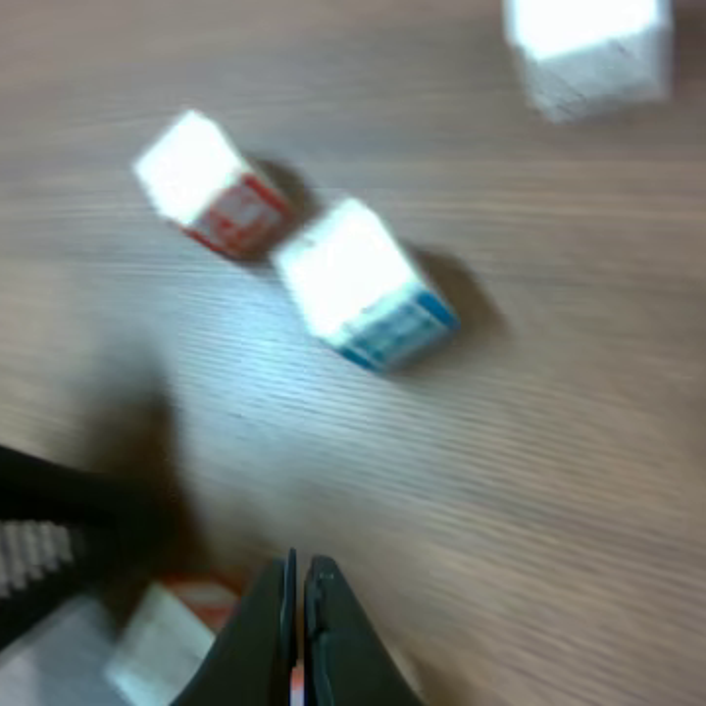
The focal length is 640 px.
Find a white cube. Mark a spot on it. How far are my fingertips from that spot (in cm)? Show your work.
Where the fingertips would meet: at (296, 585), depth: about 9.5 cm
White cube: at (593, 42), depth: about 15.2 cm
Forward = object depth - fingertip depth = 15.2 - 9.5 = 5.7 cm
Right of the fingertips: about 7.1 cm
Down from the fingertips: about -10.9 cm
Straight-line distance = sqrt(forward^2 + right^2 + down^2) = sqrt(5.7^2 + 7.1^2 + (-10.9)^2) = 14.2 cm
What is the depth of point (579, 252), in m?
0.17
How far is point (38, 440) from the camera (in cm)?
25.5
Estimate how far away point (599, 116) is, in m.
0.18
